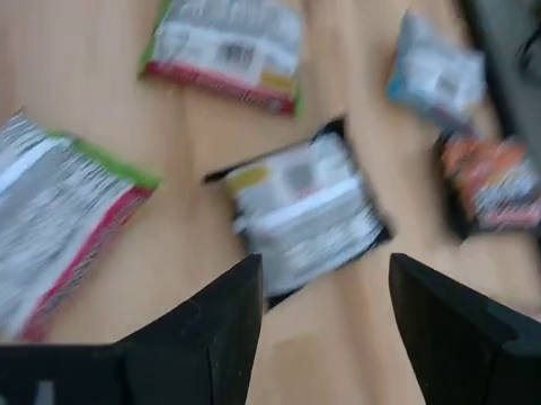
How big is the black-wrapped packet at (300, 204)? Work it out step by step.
Physical span ≈ 10.6 cm
Endpoints: (276, 151), (330, 270)
Span in pixels = √((330 − 276)² + (270 − 151)²) = 131 px
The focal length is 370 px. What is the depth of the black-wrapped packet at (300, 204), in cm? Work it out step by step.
Depth = focal length × physical span / span in pixels = 370 × 10.6 / 131 = 29.9 cm
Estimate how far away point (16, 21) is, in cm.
28.6
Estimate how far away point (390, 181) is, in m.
0.380
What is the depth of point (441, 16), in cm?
49.2
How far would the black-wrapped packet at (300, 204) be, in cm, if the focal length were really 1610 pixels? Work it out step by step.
Depth = focal length × physical span / span in pixels = 1610 × 10.6 / 131 = 130.3 cm
